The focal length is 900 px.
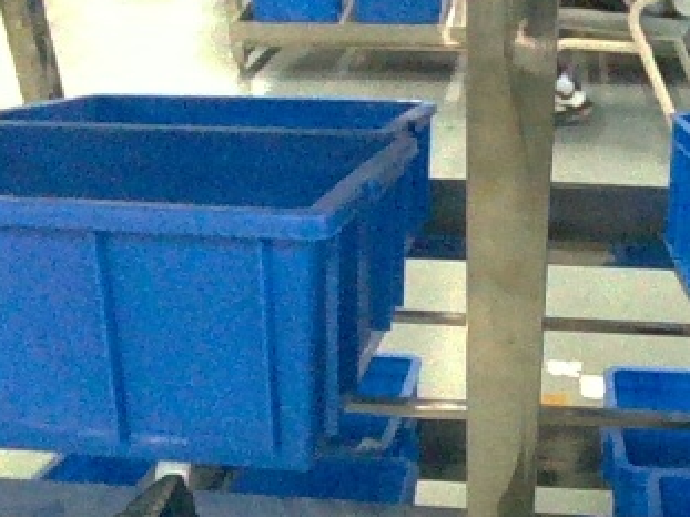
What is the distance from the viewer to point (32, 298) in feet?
1.865

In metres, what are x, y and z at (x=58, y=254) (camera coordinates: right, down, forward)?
(-0.162, -0.002, 0.553)

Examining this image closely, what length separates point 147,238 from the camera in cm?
54.0

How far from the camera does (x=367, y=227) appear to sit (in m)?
0.689

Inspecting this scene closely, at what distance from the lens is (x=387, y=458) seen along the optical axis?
103.1 cm

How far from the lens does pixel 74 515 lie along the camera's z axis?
21.95 inches

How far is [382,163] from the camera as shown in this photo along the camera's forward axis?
0.691m

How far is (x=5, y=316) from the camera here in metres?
0.578

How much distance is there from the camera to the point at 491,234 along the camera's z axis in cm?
40.5

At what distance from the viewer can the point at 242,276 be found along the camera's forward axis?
53.4 cm

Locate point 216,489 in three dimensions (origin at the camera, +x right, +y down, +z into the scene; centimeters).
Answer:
(-8.3, 15.3, 60.7)

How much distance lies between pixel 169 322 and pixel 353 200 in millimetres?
131

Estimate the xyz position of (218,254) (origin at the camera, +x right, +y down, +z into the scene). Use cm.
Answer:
(-7.0, -0.2, 53.2)
